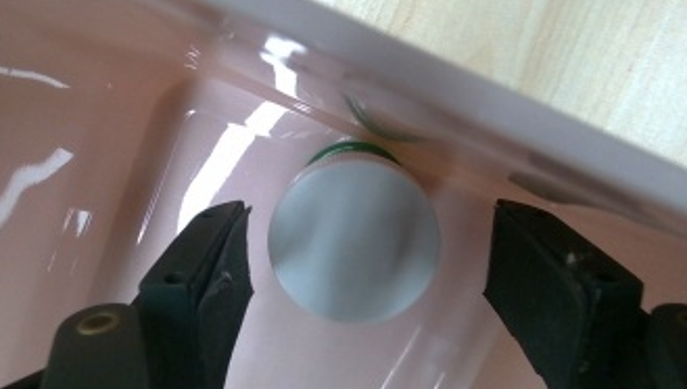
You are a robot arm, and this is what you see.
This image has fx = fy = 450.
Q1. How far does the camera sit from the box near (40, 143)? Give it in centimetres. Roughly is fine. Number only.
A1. 15

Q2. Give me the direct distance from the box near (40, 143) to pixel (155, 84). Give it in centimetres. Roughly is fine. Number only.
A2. 5

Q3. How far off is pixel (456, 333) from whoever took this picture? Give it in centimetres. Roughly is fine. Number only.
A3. 17

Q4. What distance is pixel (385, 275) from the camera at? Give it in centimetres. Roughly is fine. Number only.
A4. 9

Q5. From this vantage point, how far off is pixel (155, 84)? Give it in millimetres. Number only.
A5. 153

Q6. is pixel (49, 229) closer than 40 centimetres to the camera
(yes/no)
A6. Yes.

